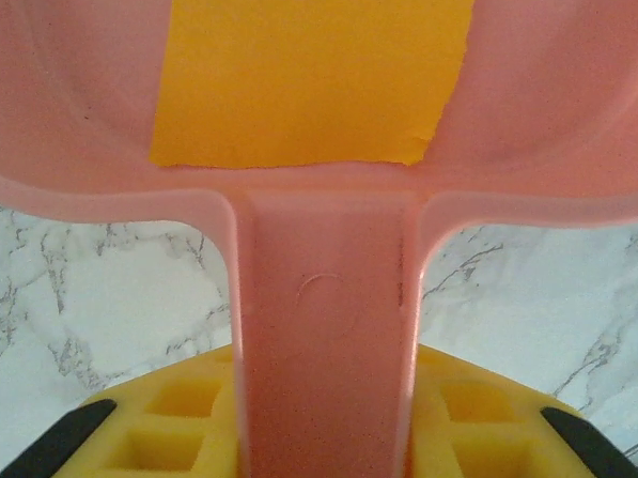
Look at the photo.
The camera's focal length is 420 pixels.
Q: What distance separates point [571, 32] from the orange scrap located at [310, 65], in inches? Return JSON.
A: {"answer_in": 2.1}
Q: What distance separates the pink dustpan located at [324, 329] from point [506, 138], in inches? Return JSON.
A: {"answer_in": 2.3}
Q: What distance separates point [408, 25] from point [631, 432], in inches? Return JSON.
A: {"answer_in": 6.4}
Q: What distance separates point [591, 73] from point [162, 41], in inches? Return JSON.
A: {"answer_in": 3.5}
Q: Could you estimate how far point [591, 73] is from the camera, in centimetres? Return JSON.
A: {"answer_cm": 8.3}
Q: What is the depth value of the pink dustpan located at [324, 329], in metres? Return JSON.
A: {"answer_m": 0.060}
